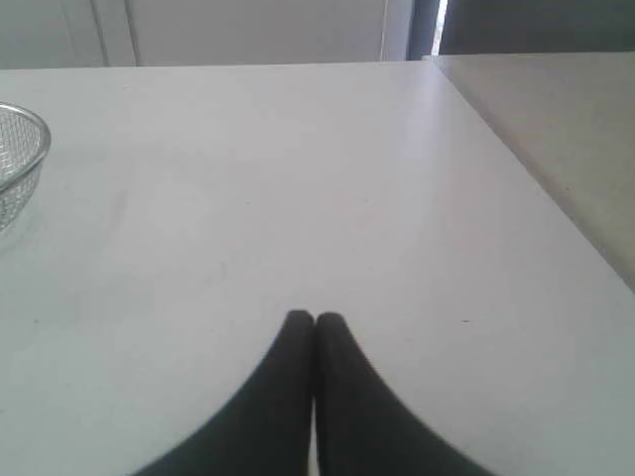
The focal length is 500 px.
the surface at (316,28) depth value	37.3 inches.
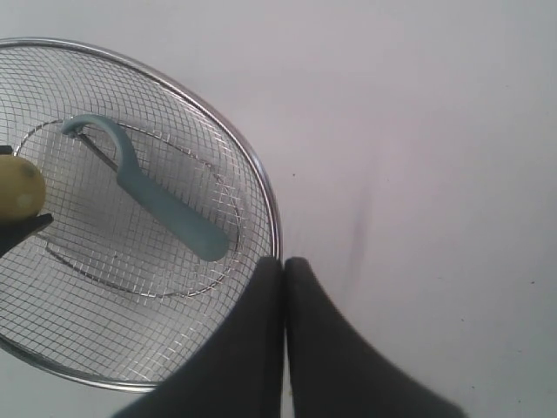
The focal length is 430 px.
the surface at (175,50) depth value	12.5 inches.
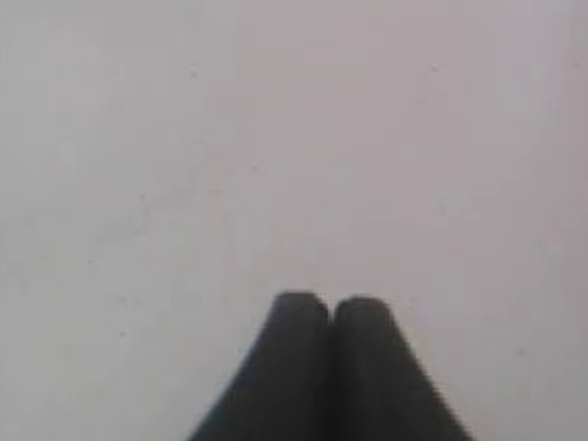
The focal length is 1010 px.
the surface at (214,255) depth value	14.0 inches.
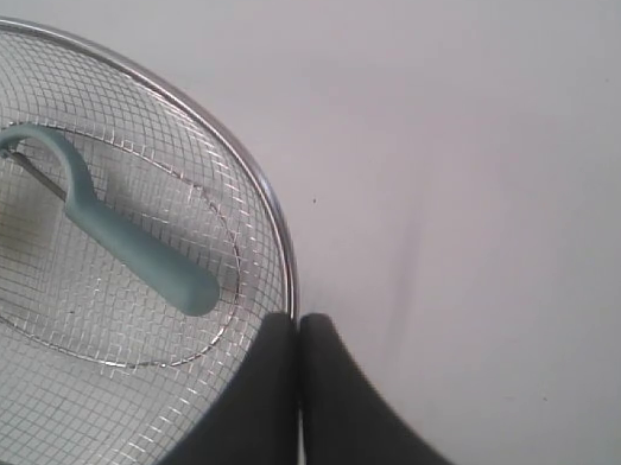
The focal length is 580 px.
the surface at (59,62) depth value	11.3 inches.
